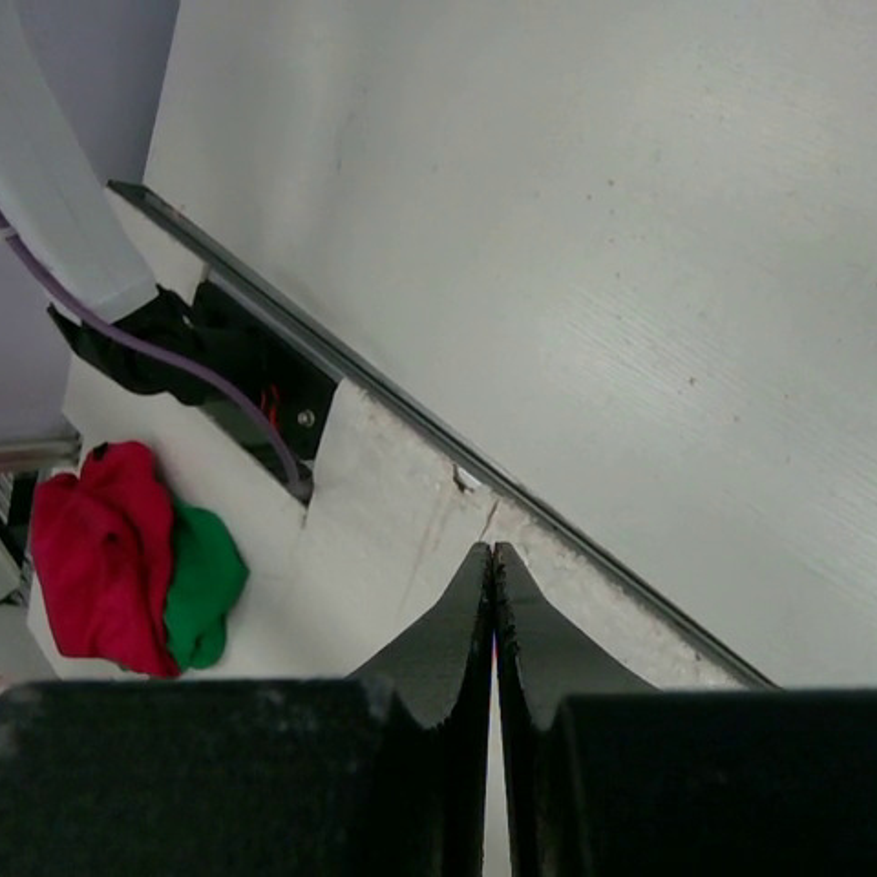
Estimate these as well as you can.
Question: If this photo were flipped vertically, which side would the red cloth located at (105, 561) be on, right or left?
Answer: left

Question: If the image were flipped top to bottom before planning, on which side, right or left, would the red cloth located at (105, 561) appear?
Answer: left

